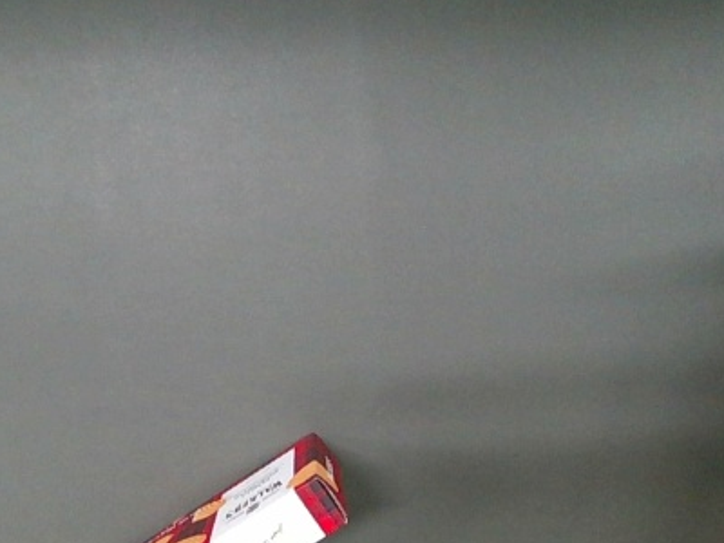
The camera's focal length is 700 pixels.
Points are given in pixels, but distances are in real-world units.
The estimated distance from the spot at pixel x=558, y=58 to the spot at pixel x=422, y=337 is 23.0 centimeters.
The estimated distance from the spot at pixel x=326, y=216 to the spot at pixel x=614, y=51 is 24.4 centimeters.
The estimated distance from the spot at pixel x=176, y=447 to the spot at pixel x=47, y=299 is 15.6 centimeters.
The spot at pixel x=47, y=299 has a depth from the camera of 53.0 centimeters.
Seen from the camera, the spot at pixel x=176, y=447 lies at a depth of 54.7 centimeters.
